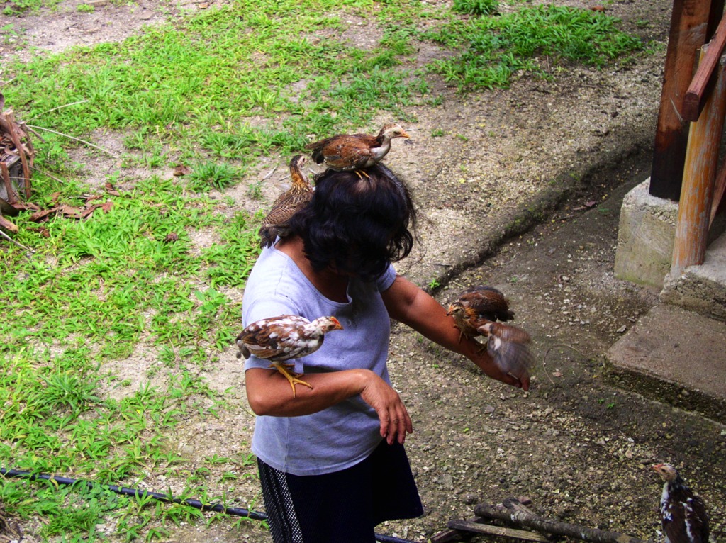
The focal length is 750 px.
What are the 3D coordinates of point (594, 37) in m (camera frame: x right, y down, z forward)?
(2.68, -2.72, 8.70)

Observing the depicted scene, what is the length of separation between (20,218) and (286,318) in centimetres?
482

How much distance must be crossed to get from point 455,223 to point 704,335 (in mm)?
2144

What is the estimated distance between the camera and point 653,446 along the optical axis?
4.25 meters

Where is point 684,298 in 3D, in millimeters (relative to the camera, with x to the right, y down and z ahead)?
(2129, 176, 4965)

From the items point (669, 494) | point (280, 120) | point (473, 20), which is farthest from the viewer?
point (473, 20)

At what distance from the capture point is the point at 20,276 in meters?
5.81

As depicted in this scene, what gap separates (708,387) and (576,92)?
4.25 meters

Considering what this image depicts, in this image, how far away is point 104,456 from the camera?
14.1ft

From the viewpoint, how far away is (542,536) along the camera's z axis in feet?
11.8

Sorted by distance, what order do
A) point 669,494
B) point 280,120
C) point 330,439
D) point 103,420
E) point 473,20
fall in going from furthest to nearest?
point 473,20 > point 280,120 > point 103,420 > point 669,494 > point 330,439

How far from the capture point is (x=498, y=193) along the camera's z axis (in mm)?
6426

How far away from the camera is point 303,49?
8711mm

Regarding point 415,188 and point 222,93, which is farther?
point 222,93

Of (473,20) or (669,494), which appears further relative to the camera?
(473,20)

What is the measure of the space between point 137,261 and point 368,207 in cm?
390

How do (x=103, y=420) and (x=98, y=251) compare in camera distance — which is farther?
(x=98, y=251)

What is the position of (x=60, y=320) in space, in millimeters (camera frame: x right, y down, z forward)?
(-2169, 348, 5379)

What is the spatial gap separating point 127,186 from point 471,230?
10.2ft

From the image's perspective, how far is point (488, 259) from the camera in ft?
19.3

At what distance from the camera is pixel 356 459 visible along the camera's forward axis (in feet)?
9.04

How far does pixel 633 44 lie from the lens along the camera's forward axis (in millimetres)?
8578

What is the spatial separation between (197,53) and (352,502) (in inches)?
276
